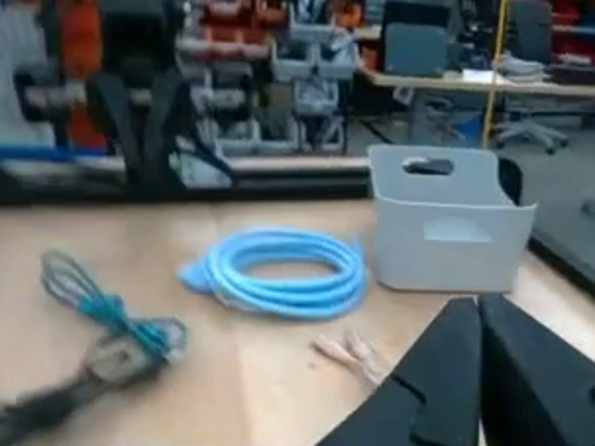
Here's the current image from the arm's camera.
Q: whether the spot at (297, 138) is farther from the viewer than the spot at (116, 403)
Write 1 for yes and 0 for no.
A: 1
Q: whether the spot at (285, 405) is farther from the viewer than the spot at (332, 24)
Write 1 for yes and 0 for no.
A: 0
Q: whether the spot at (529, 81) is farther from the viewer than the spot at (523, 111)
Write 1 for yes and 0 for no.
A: 0
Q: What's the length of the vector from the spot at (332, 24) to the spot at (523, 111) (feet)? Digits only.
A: 10.3
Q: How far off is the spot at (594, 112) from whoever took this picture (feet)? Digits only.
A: 16.9
